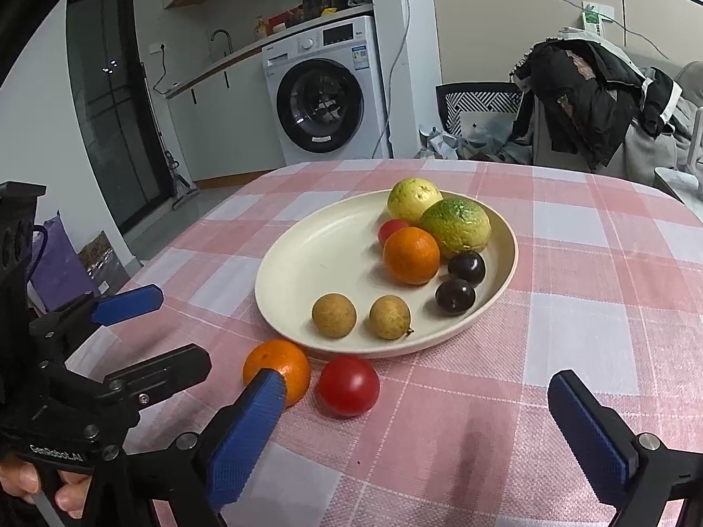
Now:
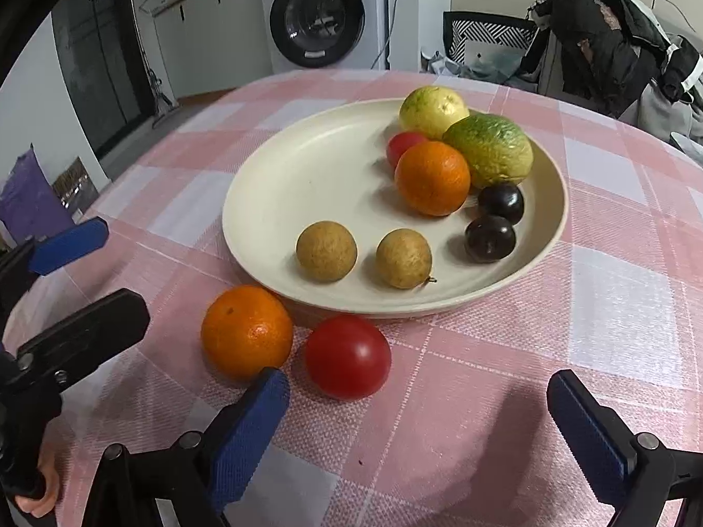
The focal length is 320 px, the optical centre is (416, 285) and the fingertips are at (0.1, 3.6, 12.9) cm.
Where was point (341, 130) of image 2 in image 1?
[345, 220]
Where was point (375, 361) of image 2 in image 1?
[368, 387]
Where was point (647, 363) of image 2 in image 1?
[601, 378]
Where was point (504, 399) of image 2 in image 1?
[470, 414]
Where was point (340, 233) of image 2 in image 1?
[343, 301]
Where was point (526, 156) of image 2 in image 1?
[483, 227]
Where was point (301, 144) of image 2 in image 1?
[313, 233]
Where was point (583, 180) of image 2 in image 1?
[546, 237]
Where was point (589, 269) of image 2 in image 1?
[546, 310]
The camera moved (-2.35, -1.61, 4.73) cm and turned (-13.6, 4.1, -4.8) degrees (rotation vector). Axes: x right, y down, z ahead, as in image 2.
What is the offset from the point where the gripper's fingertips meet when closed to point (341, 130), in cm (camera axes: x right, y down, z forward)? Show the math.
In image 1: (345, 220)
Lens distortion: too large to triangulate
Estimated depth ≈ 22.6 cm
Right of the camera ≈ -5.9 cm
Down from the camera ≈ -12.3 cm
From the fingertips = (right, down, depth) − fingertips = (-5.9, -12.3, 22.6) − (0.1, 3.6, 12.9) = (-6.0, -15.9, 9.7) cm
Would closing now pinch that exact spot? no
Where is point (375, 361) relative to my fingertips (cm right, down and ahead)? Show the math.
In image 1: (368, 387)
Lens distortion: small
Without the rotation = (368, 387) rotated by (13.6, -4.1, 4.8) degrees = (342, 304)
Disparity in y = 304 − 361 = -57 px
Pixels from centre = 304 − 285 = 19 px
Depth = (focal length × move down − pixels from centre × move ahead) / disparity = (320 × (-1.61) − 19 × 4.73) / (-57) = (-515.2 − 89.87) / (-57) = -605.07 / (-57) = 10.6 cm
Right of the camera = (x − centre x) × depth / focal length = (375 − 416) × 10.6 / 320 = -1.4 cm
Down from the camera = (y − centre y) × depth / focal length = (361 − 285) × 10.6 / 320 = 2.5 cm
From the fingertips = (right, down, depth) − fingertips = (-1.4, 2.5, 10.6) − (0.1, 3.6, 12.9) = (-1.5, -1.1, -2.3) cm
Would closing now pinch that exact spot? maybe
